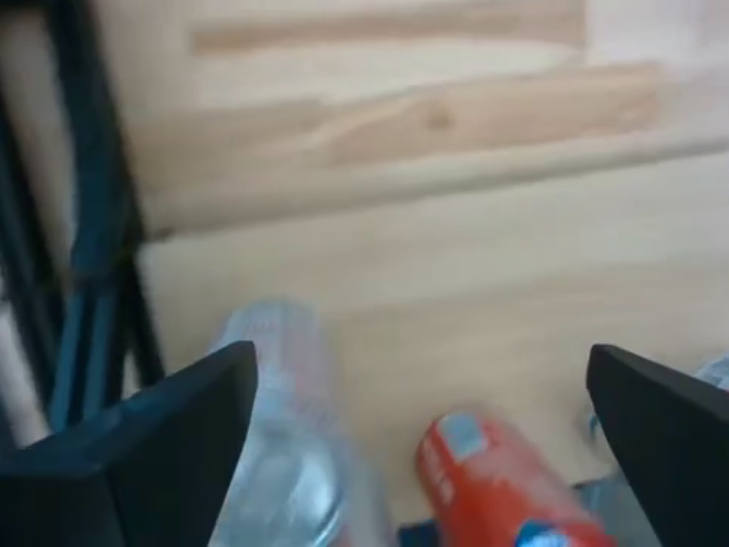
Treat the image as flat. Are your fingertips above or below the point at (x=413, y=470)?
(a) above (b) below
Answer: a
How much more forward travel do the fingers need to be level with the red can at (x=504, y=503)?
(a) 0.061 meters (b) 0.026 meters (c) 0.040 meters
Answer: a
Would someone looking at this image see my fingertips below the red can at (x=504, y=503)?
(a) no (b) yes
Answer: a
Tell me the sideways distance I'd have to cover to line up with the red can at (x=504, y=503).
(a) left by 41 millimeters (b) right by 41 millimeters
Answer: b
